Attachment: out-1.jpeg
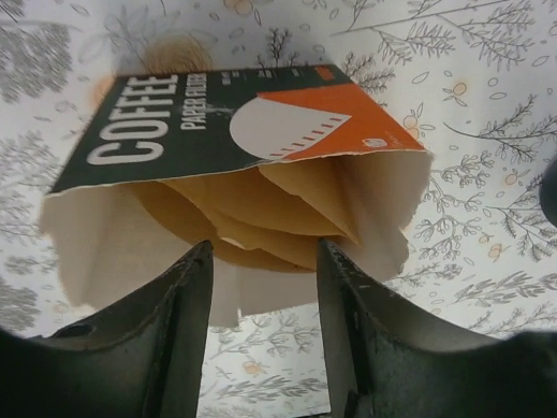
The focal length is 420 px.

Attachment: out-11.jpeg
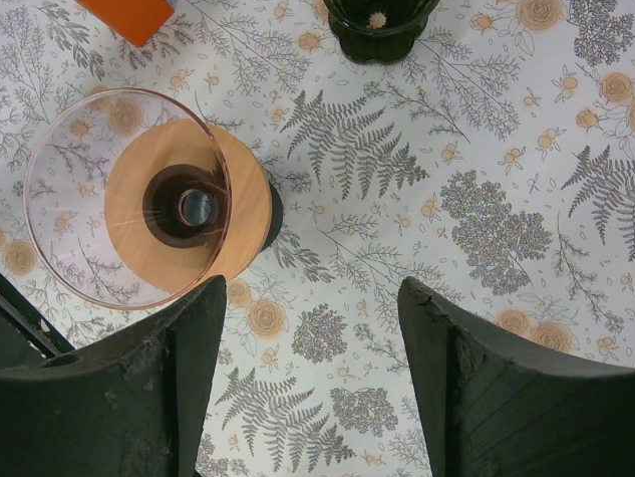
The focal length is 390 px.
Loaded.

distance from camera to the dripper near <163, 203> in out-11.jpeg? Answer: ~28.0 centimeters.
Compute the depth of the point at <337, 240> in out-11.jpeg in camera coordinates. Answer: ~40.7 centimeters.
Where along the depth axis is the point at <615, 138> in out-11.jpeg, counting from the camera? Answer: ~37.9 centimeters.
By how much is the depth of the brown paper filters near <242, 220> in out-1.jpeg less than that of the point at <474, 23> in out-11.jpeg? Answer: 20.8 centimeters.
